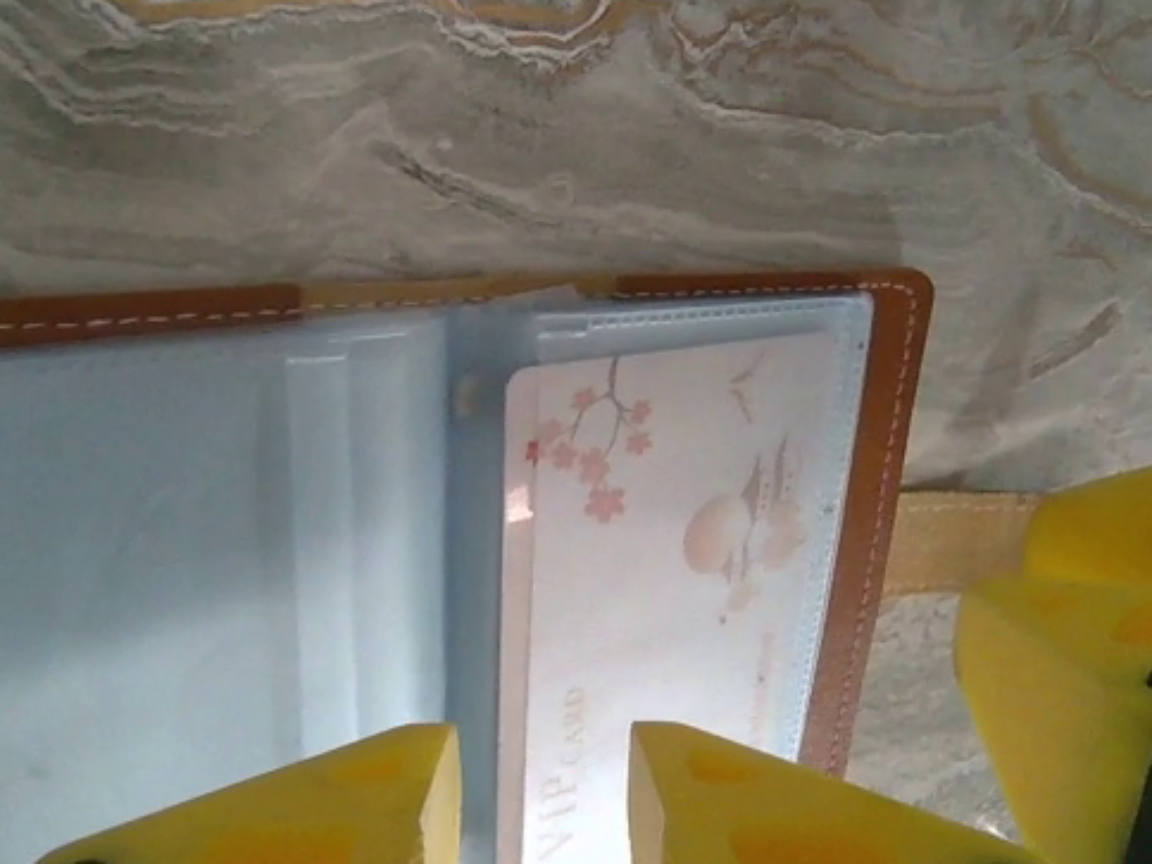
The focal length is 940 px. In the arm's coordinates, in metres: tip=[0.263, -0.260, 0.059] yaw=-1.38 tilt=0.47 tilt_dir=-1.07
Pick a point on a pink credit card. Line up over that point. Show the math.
Pink credit card: at (674, 565)
Spot straight below the gripper: (433, 623)
Error right in the picture ≈ 0.037 m
Error up in the picture ≈ 0.000 m
Picture right, in the arm's axes = (cos(yaw), sin(yaw)) = (cos(-1.38), sin(-1.38)) = (0.190, -0.982)
Picture up, in the arm's axes = (-sin(yaw), cos(yaw)) = (0.982, 0.190)
Move = error right × picture right + error up × picture up = 0.037 × (0.190, -0.982) + 0.000 × (0.982, 0.190) = (0.007, -0.036) m
New position = tip + move = (0.263, -0.260) + (0.007, -0.036) = (0.270, -0.296) m
Length of the move = √(0.007² + (-0.036)²) = 0.037 m
Lined up before the move (within 0.02 m)? 0.037 ≥ 0.02, so no
